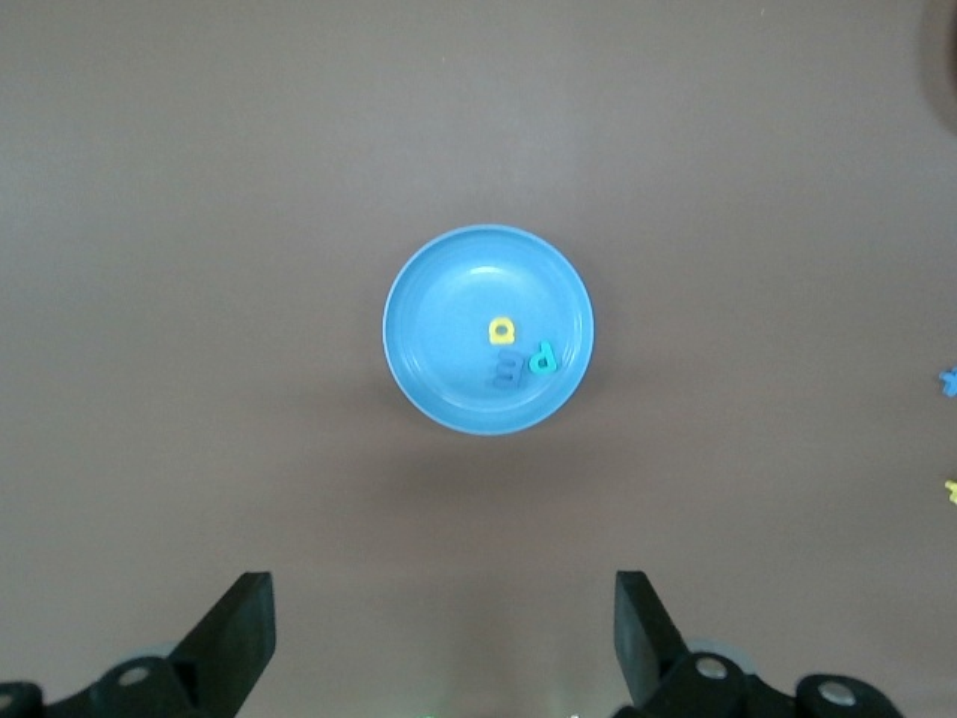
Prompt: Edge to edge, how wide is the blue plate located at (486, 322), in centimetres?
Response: 19.6

